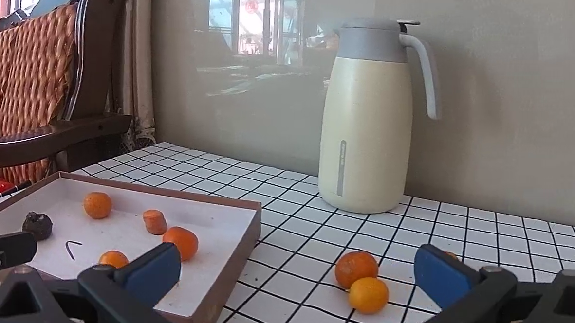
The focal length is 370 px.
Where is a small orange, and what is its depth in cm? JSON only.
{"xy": [368, 297], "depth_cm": 30.2}
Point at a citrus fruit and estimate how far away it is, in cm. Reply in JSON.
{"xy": [186, 242], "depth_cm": 36.8}
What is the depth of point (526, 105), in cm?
48.6
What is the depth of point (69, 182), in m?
0.471
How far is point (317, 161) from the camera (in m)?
0.679
